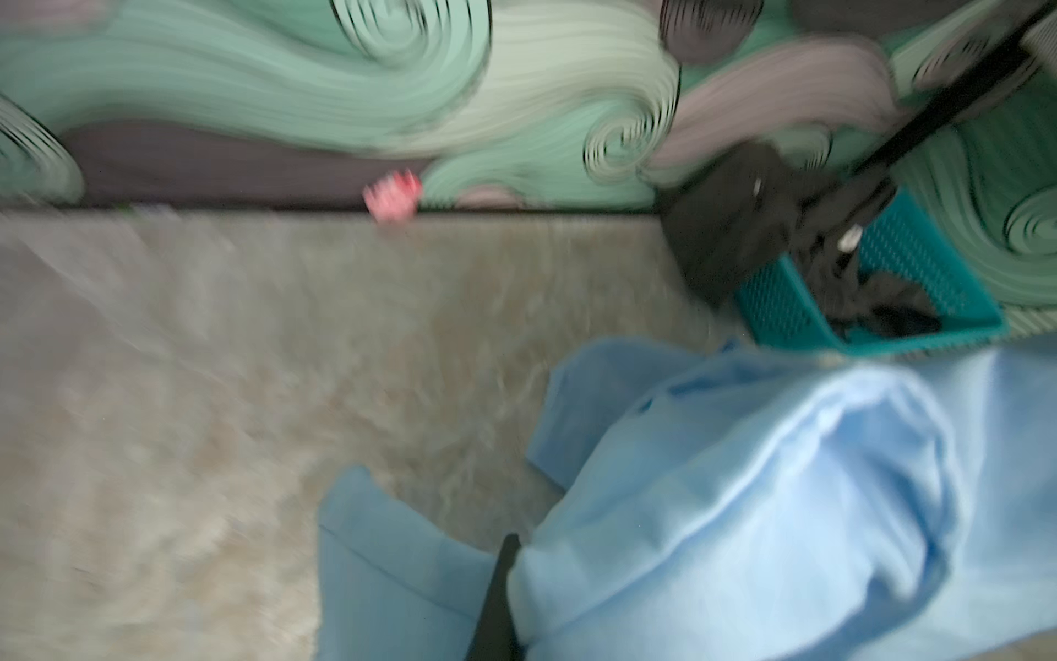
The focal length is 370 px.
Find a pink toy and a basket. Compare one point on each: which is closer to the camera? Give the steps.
Pink toy: at (391, 196), depth ≈ 43.4 cm
Basket: at (904, 246), depth ≈ 58.7 cm
Comparison: 43.4 < 58.7
Answer: pink toy
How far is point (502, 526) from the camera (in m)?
0.342
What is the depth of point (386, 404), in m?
0.364
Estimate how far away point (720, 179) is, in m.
0.494
